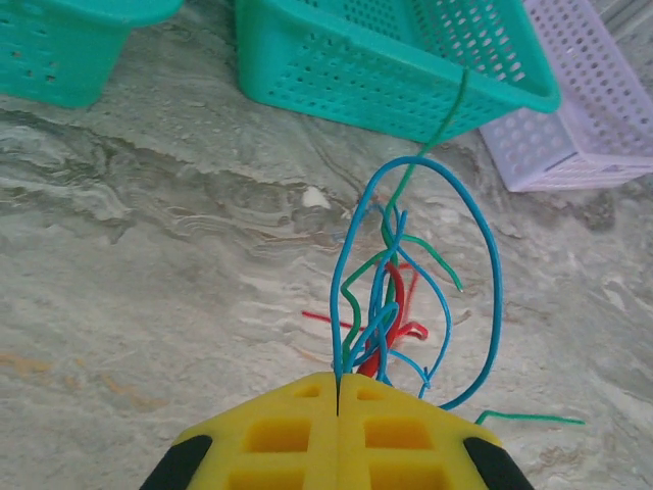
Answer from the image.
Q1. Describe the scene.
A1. A gripper is positioned over a tangle of blue, green and red wires on a grey, marble-patterned surface. Perforated baskets sit along the top of the view, two teal and one lilac.

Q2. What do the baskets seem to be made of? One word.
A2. Plastic

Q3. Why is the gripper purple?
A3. It isn't purple; it's yellow.

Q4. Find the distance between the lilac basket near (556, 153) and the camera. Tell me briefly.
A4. Its depth is about 0.359 m.

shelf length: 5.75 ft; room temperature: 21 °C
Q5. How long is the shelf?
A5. The shelf is 5.75 ft long.

